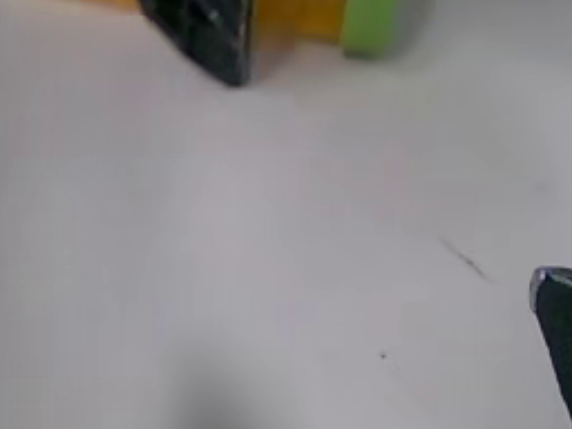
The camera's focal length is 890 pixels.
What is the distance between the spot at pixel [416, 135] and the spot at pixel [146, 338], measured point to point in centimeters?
8.4 centimetres
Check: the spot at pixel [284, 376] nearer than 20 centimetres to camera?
yes
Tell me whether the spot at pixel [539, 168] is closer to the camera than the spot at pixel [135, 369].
no
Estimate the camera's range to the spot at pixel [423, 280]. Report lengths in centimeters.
18.3 centimetres
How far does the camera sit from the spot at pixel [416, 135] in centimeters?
21.2 centimetres
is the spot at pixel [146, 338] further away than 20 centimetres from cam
no
